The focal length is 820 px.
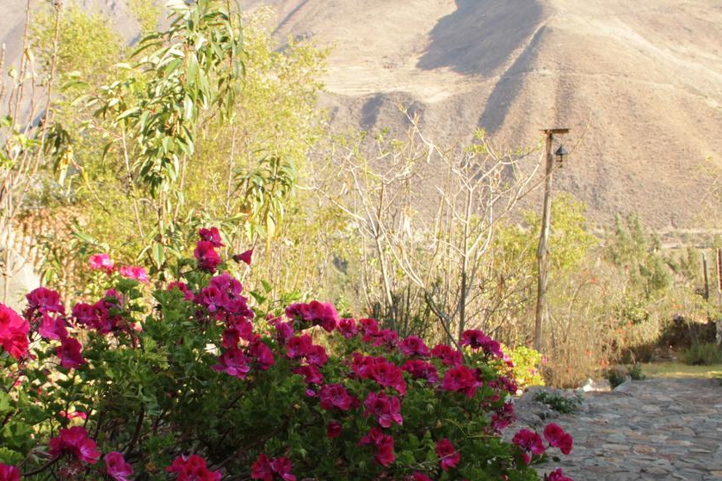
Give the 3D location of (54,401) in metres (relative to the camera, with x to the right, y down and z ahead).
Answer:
(-0.79, 0.42, 2.05)

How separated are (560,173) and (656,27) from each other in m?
24.2

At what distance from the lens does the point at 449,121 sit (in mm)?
46411

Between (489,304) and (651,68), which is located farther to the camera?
(651,68)

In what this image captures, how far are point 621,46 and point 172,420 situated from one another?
168 feet

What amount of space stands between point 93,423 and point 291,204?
408 centimetres

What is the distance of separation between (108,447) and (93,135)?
8761 mm

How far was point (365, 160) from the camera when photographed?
29.9 ft

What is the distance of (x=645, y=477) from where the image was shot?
5161 millimetres

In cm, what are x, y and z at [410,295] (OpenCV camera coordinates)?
(48, 53, 796)

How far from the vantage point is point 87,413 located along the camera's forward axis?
204cm

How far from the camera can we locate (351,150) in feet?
29.2

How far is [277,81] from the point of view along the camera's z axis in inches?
374

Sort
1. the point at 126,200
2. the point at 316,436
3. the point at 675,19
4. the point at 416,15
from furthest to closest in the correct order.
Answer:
the point at 416,15 > the point at 675,19 > the point at 126,200 > the point at 316,436

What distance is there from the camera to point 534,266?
10823 mm

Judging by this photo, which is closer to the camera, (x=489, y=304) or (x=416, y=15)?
(x=489, y=304)

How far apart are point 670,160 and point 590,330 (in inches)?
1194

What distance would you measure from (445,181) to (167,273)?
4.44 meters

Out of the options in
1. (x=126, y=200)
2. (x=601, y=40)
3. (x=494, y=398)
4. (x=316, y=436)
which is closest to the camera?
(x=316, y=436)

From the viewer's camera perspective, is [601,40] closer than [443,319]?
No

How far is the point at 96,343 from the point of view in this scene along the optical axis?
80.6 inches

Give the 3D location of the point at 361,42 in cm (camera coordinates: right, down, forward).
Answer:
(-6, -1566, 6569)

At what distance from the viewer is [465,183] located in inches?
328
